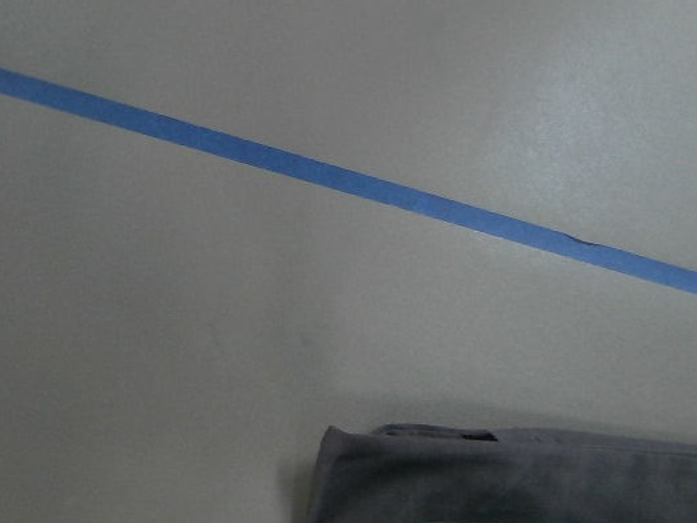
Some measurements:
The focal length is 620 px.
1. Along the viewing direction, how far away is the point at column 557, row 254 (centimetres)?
Approx. 25.6 cm
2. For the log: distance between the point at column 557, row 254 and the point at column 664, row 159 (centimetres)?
Approx. 7.5 cm
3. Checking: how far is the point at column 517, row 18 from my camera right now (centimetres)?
Approx. 28.5 cm
